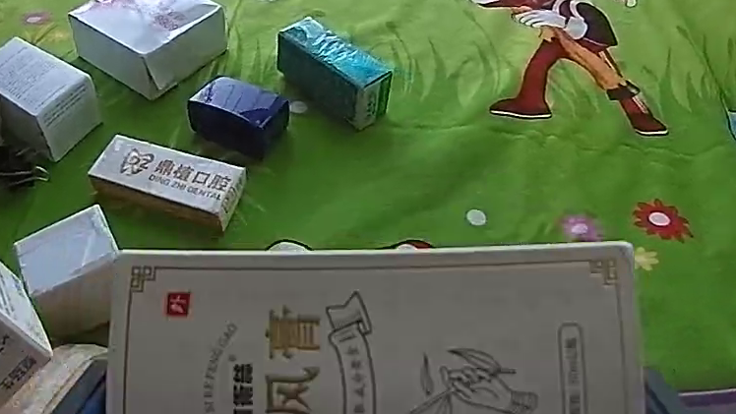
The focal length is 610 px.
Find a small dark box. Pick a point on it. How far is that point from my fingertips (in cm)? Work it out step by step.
Where the fingertips would meet: pixel (382, 359), depth: about 12.9 cm
Small dark box: pixel (238, 115), depth: about 30.6 cm
Ahead = object depth - fingertip depth = 30.6 - 12.9 = 17.7 cm
Right of the fingertips: about -7.3 cm
Down from the fingertips: about -7.6 cm
Total distance = sqrt(ahead^2 + right^2 + down^2) = sqrt(17.7^2 + (-7.3)^2 + (-7.6)^2) = 20.6 cm
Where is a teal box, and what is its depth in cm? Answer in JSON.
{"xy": [342, 80], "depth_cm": 32.3}
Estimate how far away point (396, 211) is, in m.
0.303
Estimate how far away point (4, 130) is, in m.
0.312
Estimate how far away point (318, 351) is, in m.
0.097
